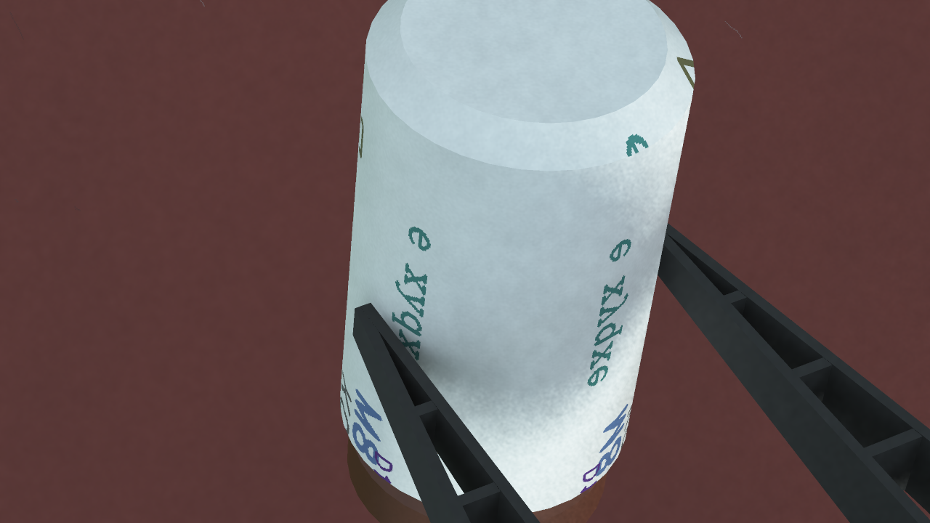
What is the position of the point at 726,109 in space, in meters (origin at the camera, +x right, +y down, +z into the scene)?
(0.084, -0.049, 0.802)

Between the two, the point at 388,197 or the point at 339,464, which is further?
the point at 339,464

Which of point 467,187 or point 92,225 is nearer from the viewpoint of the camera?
point 467,187

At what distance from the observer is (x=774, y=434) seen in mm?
782

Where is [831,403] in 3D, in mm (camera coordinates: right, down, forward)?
(72, 28, 486)

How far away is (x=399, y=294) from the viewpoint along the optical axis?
0.475 m

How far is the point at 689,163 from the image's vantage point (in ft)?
2.620

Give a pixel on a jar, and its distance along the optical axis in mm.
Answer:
(513, 231), 452 mm

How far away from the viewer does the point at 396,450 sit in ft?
1.652

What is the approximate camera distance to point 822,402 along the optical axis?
488 mm

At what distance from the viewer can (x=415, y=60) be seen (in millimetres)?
450

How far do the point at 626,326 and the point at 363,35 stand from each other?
0.340 metres

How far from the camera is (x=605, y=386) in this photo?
1.617 feet

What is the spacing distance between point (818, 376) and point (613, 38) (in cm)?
7.8

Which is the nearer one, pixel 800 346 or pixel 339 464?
pixel 800 346

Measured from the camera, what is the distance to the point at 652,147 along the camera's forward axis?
449 millimetres

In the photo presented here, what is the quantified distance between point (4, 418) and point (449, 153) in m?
0.376

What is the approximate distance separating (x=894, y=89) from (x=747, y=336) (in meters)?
0.336
